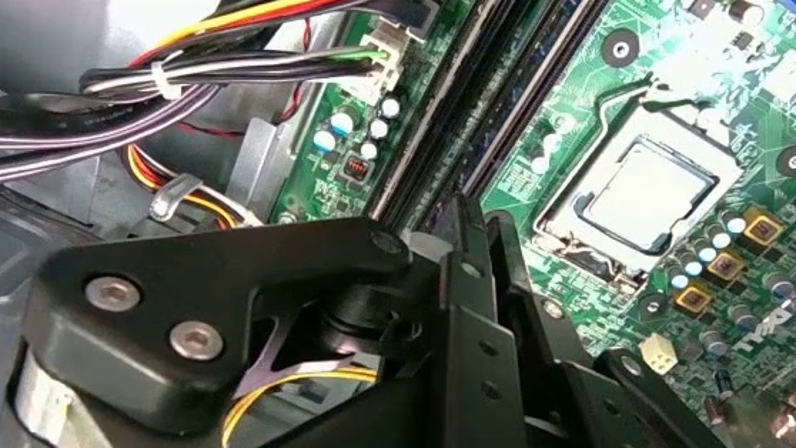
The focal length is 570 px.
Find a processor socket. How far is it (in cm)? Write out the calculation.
Location: (652, 177)
Edges: (579, 264), (694, 127)
Size in the image = sqrt((694 - 579)^2 + (264 - 127)^2) = 179 px
True size: about 6.6 cm
Depth = focal length * true size / size in the image = 570 * 6.6 / 179 = 21.0 cm
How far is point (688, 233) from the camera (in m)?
0.21
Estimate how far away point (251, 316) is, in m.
0.08
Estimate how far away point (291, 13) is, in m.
0.14
